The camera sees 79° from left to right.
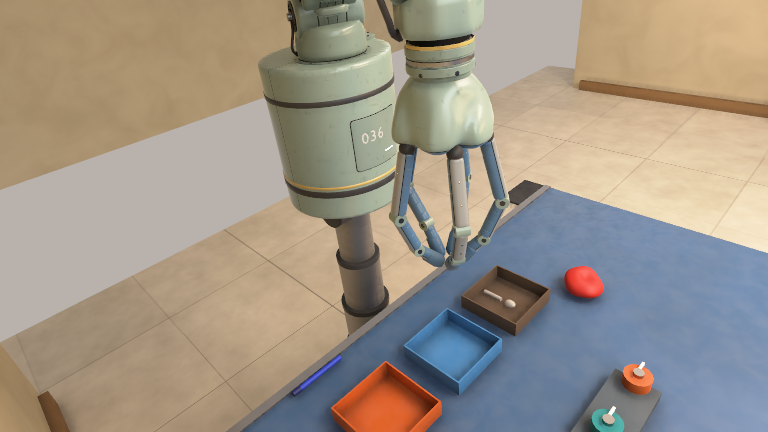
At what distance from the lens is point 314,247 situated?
110.95 inches

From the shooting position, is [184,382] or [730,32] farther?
[730,32]

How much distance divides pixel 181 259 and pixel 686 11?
4235mm

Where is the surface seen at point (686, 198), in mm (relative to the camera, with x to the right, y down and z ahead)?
(1839, -106, 2844)

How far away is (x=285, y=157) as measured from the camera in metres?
1.050

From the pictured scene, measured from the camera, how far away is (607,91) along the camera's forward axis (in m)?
4.447

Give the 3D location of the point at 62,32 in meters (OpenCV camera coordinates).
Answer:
(-2.750, -1.570, 4.002)

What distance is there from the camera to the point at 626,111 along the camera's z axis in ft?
13.327

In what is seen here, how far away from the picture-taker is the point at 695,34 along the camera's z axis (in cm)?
378.6

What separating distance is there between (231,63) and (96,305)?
335.1 cm

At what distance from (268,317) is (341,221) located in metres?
1.368

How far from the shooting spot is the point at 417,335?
0.966 m

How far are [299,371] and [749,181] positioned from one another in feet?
9.652

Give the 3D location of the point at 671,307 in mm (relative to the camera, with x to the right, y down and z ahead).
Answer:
(616, 196, 1002)

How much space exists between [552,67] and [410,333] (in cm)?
511.0

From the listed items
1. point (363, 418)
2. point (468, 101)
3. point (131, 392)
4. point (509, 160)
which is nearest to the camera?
point (468, 101)

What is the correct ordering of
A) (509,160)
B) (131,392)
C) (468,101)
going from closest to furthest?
(468,101) < (131,392) < (509,160)

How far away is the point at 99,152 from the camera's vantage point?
449.5 centimetres

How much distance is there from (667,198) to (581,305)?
2266mm

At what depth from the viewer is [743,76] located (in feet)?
12.085

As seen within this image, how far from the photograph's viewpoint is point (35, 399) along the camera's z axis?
1.885 meters

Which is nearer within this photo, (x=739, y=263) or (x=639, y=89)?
(x=739, y=263)

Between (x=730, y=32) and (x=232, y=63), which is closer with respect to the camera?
(x=730, y=32)
